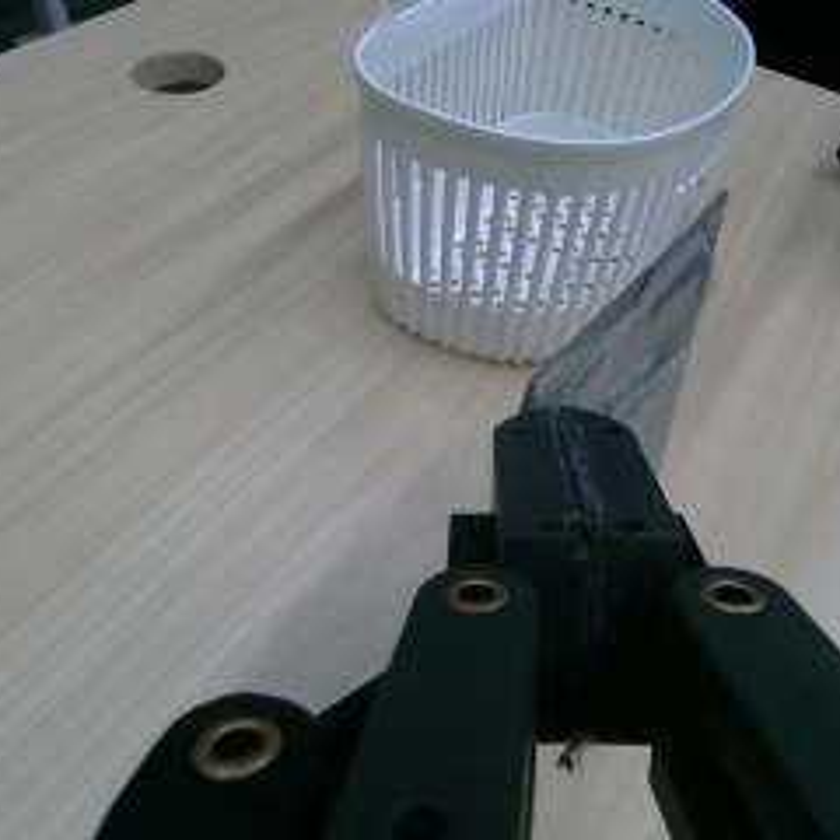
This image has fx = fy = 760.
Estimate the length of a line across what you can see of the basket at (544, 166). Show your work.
Physical size ≈ 11.6 cm
Edges: (365, 182), (701, 182)
Size in the image = 701 - 365 = 336 px
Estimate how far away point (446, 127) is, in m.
0.221
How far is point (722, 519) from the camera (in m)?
0.265
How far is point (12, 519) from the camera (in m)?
0.237
